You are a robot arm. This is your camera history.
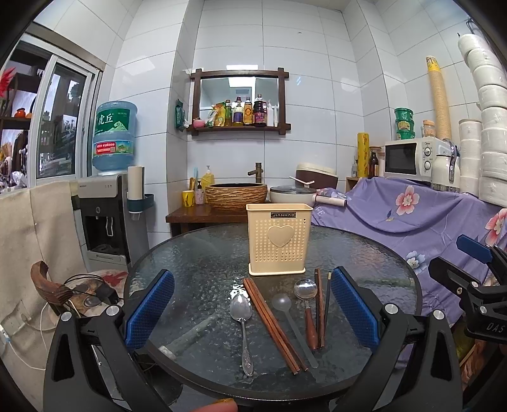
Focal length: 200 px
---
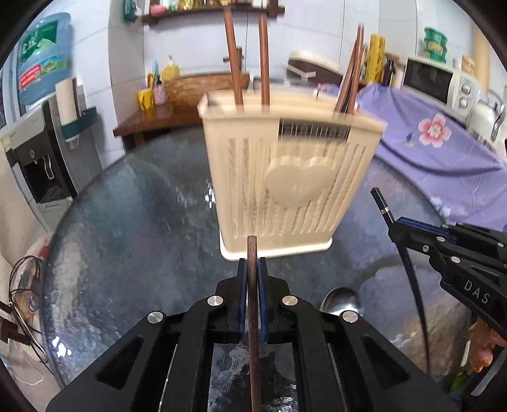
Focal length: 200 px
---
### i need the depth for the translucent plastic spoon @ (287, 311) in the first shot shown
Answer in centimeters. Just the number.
30.2

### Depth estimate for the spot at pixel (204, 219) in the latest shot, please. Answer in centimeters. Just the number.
25.6

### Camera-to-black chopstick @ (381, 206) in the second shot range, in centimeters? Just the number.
14.1

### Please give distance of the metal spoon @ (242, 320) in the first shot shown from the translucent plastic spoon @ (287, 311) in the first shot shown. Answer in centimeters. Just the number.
7.9

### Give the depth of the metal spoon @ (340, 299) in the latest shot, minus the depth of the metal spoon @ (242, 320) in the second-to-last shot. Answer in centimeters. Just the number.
-12.7

